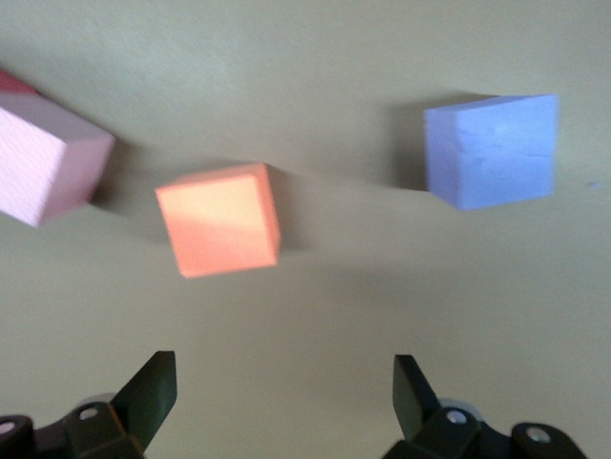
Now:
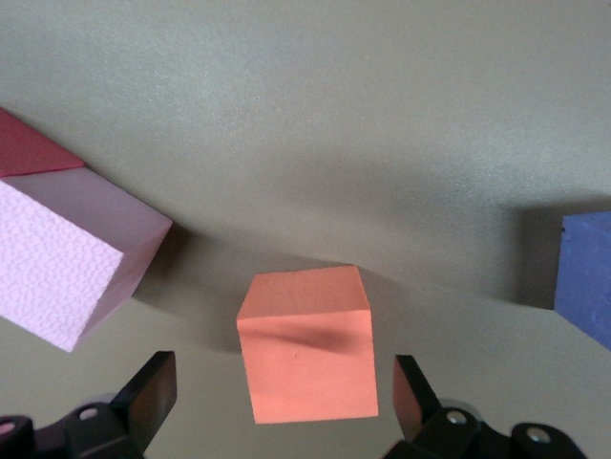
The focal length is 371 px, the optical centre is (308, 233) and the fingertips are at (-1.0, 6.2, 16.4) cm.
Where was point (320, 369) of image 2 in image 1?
[225, 227]
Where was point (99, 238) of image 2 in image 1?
[46, 132]
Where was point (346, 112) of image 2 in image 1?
[239, 33]
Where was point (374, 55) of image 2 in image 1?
out of view
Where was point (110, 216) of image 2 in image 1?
[57, 123]
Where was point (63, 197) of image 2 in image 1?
[16, 105]
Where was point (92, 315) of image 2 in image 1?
[48, 196]
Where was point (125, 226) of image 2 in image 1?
[70, 130]
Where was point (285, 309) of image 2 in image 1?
[196, 182]
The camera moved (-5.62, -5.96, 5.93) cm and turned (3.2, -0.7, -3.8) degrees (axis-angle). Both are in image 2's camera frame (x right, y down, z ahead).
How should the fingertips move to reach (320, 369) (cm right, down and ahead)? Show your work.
Match in image 1: (225, 227)
Lens distortion: small
With the camera's turn undone = (225, 227) rotated by (-3.2, 0.7, 3.8) degrees = (230, 242)
Parallax in y = 242 - 369 = -127 px
Pixels from centre = 242 - 233 = 9 px
Depth = (focal length × move down - pixels from centre × move ahead) / parallax = (371 × (-5.96) - 9 × 5.93) / (-127) = (-2211.16 - 53.37) / (-127) = -2264.53 / (-127) = 17.8 cm
Right of the camera = (x - centre x) × depth / focal length = (320 - 308) × 17.8 / 371 = 0.6 cm
Down from the camera = (y - centre y) × depth / focal length = (369 - 233) × 17.8 / 371 = 6.5 cm
From the fingertips = (right, down, depth) - fingertips = (0.6, 6.5, 17.8) - (-1.0, 6.2, 16.4) = (1.6, 0.3, 1.4) cm
Between the fingers? maybe
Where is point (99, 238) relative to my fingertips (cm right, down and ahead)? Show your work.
Match in image 1: (46, 132)
Lens distortion: small
With the camera's turn undone = (46, 132) rotated by (-3.2, 0.7, 3.8) degrees = (63, 138)
Parallax in y = 138 - 238 = -100 px
Pixels from centre = 138 - 233 = -95 px
Depth = (focal length × move down - pixels from centre × move ahead) / parallax = (371 × (-5.96) - (-95) × 5.93) / (-100) = (-2211.16 - (-563.35)) / (-100) = -1647.81 / (-100) = 16.5 cm
Right of the camera = (x - centre x) × depth / focal length = (99 - 308) × 16.5 / 371 = -9.3 cm
Down from the camera = (y - centre y) × depth / focal length = (238 - 233) × 16.5 / 371 = 0.2 cm
From the fingertips = (right, down, depth) - fingertips = (-9.3, 0.2, 16.5) - (-1.0, 6.2, 16.4) = (-8.3, -6.0, 0.1) cm
Between the fingers? no
